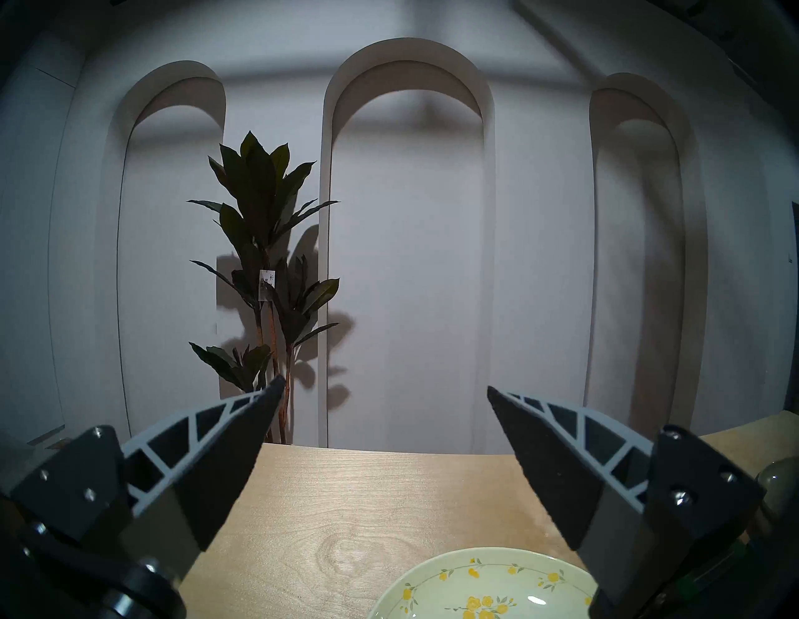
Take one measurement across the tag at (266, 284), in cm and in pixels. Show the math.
Real span ~ 12.3 cm
Endpoints: (266, 300), (267, 270)
Apparent span = sqrt((267 - 266)**2 + (300 - 270)**2) = 30 px
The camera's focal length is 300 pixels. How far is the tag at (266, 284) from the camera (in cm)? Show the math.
Distance from the camera = focal length * real span / apparent span = 300 * 12.3 / 30 = 123.0 cm
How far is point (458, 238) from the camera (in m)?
1.52
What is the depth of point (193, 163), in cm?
147.0
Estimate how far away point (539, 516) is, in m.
0.29
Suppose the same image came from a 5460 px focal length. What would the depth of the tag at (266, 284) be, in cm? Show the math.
Distance from the camera = focal length * real span / apparent span = 5460 * 12.3 / 30 = 2238.6 cm
